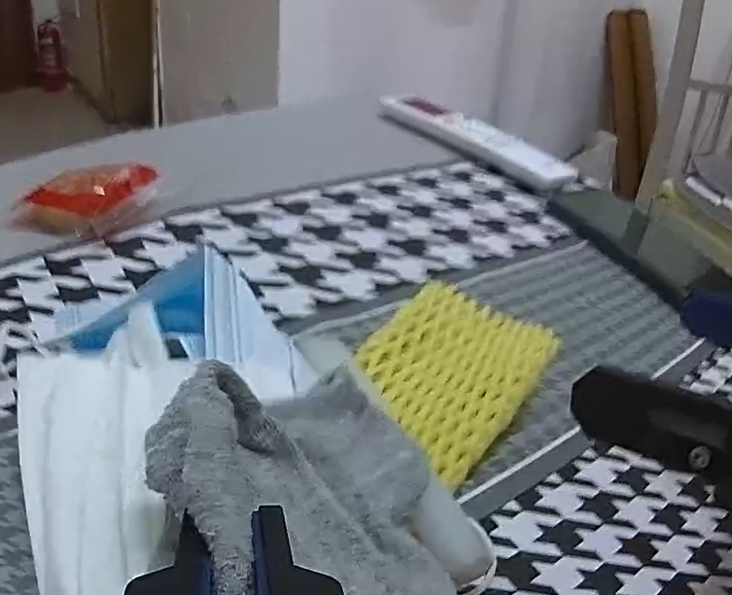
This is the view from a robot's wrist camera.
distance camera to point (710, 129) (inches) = 58.1
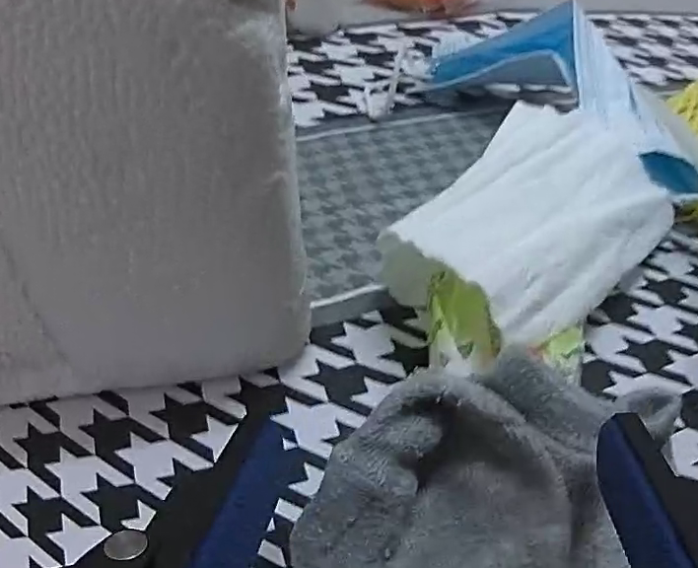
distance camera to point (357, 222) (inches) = 9.3
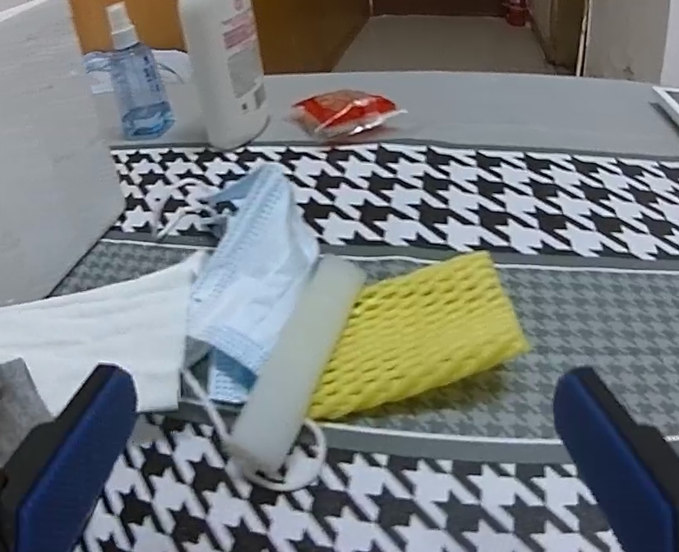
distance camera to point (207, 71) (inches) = 13.6
